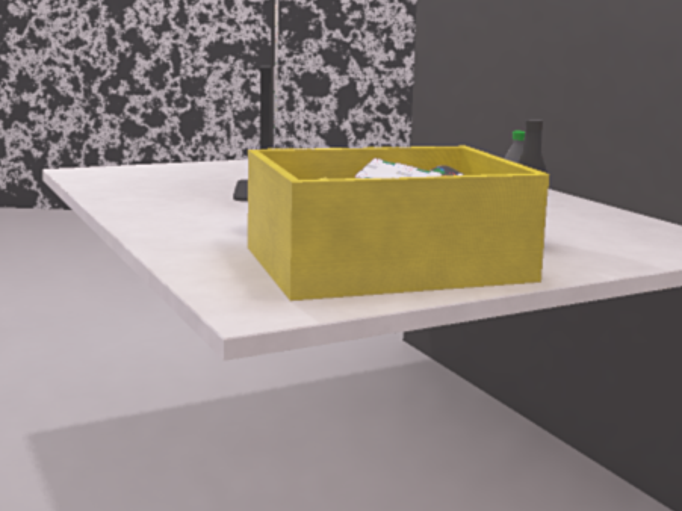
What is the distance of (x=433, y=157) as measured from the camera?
158.7cm

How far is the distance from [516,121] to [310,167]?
0.88 metres

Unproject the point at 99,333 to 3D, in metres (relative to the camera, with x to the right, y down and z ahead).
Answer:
(-0.756, 0.242, 2.870)

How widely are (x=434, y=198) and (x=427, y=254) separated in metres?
0.08

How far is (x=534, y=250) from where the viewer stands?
1.36 metres

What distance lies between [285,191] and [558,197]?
98.4 centimetres

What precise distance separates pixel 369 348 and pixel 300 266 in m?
1.56

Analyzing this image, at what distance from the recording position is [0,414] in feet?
7.55

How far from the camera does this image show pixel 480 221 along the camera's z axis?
4.343ft

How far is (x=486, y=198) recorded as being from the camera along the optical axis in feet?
4.32

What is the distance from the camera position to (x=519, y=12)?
217.4 centimetres

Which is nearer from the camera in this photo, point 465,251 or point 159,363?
point 465,251

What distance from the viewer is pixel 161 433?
87.33 inches

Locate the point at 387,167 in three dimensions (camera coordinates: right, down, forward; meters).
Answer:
(0.073, -0.137, 1.384)

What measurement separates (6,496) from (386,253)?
1.11 metres

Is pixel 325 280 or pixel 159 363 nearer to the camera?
pixel 325 280

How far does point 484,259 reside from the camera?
134.2 centimetres

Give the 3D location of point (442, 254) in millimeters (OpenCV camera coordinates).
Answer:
(150, -1, 1319)

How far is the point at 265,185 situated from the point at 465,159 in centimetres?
40.1

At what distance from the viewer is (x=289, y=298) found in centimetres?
126.8
